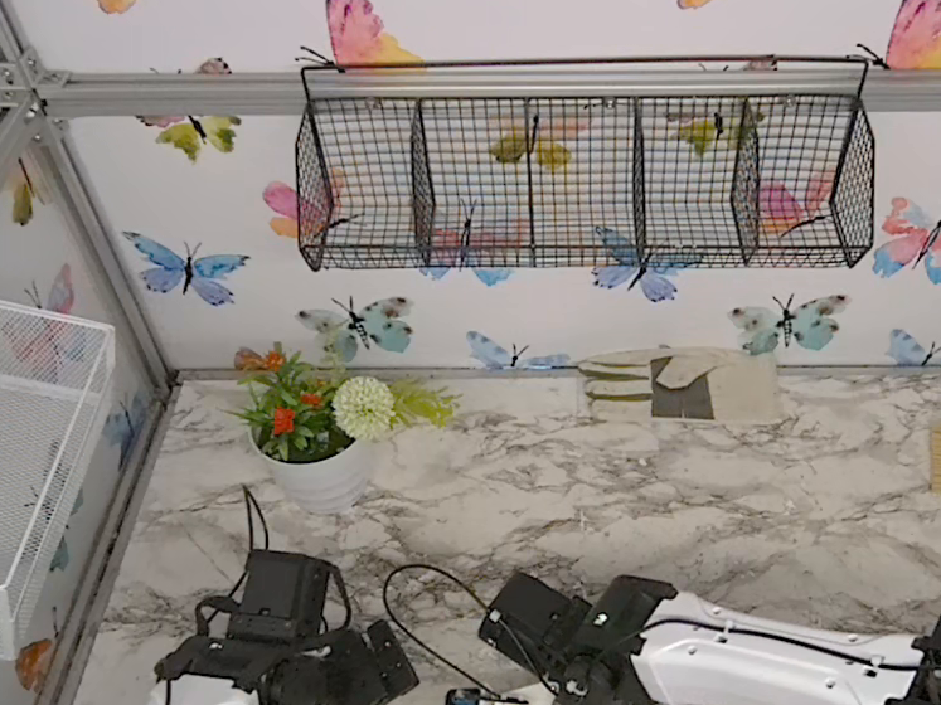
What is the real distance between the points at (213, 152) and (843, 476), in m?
0.803
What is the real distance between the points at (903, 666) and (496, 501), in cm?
64.9
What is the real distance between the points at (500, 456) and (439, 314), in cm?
20.7
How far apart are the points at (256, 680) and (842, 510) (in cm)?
72.2
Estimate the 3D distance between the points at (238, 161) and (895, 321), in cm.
81.5
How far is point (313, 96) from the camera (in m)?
0.937
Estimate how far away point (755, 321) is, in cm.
122.5
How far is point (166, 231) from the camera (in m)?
1.108
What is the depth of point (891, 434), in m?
1.175
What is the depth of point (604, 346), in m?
1.249
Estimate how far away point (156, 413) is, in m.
1.259
